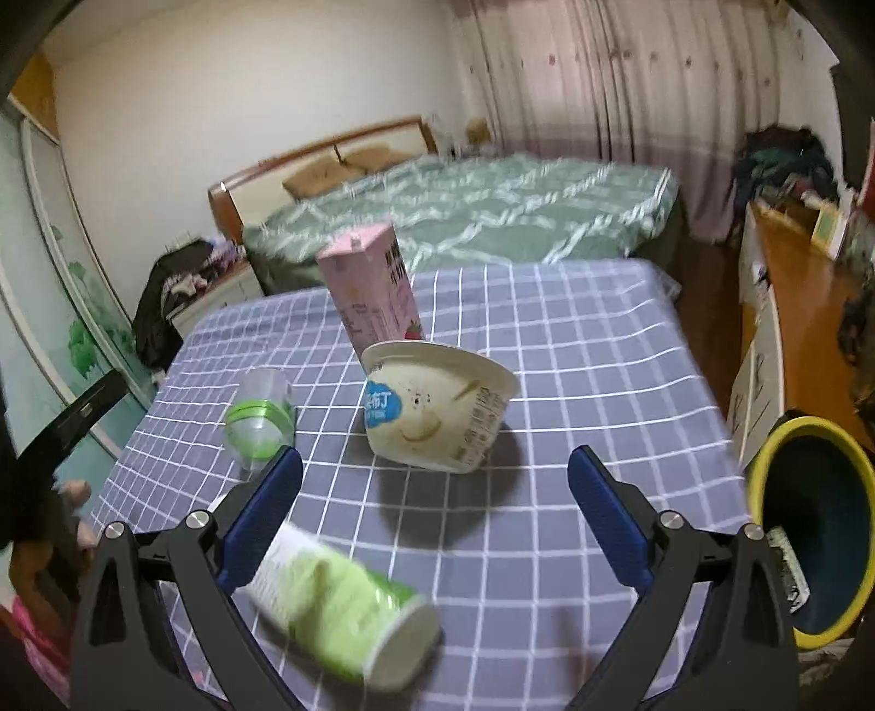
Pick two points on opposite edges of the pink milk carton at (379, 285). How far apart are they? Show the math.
Actual span ≈ 5.7 cm
Edges: (333, 301), (408, 276)
Apparent span = √((408 − 333)² + (301 − 276)²) = 79 px
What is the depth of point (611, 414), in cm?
20.2
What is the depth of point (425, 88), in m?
2.335
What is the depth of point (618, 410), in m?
0.202
